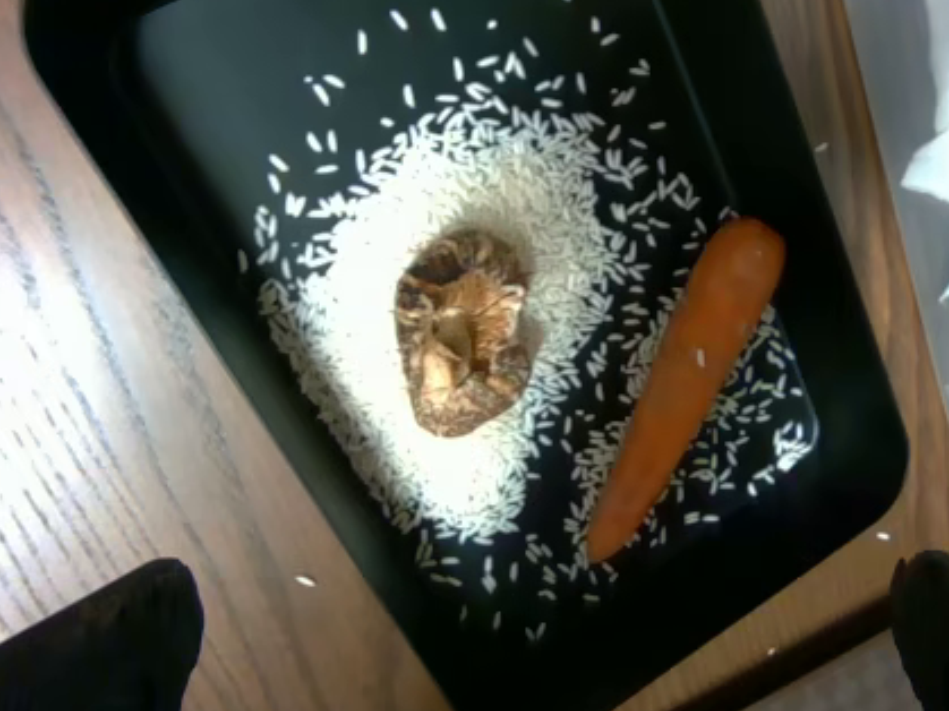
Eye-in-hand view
est. length of the carrot	13.5 cm
the carrot width across	2.4 cm
